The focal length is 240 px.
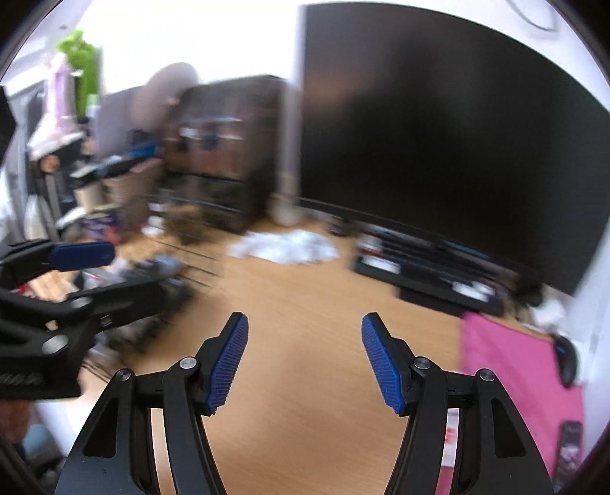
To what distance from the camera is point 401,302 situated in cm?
33.3

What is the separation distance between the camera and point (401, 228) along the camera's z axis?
1.005ft

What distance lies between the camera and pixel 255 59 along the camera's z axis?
1.245 feet

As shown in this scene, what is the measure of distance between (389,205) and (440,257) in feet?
0.570

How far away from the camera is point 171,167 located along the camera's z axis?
446 millimetres

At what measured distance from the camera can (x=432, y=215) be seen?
0.904 ft

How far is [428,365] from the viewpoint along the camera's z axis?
0.069 meters

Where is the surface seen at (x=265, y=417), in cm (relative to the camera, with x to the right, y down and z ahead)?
(-3.9, 15.9, 19.1)

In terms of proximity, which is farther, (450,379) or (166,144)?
(166,144)

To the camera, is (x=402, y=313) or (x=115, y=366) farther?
(x=402, y=313)

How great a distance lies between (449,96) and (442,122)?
37 millimetres

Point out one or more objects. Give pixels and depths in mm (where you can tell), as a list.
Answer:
- phone (570, 453)
- basket (183, 259): 387 mm

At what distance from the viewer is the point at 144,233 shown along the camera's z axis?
0.448 metres

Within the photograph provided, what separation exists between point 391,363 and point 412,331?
0.250 metres

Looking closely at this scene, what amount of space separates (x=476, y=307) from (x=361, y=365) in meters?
0.228

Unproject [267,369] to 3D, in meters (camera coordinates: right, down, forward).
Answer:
(-0.040, 0.126, 0.238)

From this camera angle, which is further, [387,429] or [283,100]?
[283,100]

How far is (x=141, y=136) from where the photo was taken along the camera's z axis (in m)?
0.431
